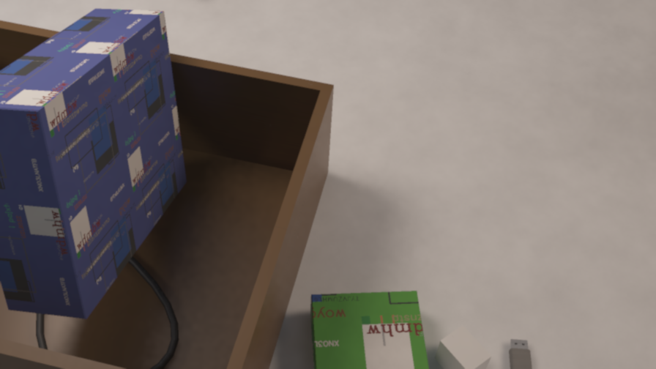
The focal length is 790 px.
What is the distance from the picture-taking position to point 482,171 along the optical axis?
2.573 feet

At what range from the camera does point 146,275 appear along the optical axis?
0.68 m

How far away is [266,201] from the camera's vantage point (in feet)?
2.45

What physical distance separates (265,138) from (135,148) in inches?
5.85

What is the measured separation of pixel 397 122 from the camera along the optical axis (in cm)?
82.1

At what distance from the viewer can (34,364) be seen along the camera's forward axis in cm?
51.6

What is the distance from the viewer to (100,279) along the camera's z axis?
0.59 meters

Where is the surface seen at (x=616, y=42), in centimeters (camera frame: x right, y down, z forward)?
(33.4, -16.5, 91.4)

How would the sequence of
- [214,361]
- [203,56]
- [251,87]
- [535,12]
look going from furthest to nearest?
[535,12] > [203,56] > [251,87] > [214,361]

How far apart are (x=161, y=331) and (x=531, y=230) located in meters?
0.35

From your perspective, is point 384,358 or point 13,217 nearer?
point 13,217

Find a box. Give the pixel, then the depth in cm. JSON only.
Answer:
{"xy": [85, 158], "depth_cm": 55.1}

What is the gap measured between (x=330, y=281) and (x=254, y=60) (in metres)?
0.29

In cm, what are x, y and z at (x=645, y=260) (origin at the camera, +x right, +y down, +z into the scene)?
(29.2, 7.0, 72.6)

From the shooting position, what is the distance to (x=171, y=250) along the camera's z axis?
2.322ft

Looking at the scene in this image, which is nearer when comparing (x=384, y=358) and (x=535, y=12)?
(x=384, y=358)

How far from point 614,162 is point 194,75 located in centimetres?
42.8

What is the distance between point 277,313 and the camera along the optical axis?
2.064 feet
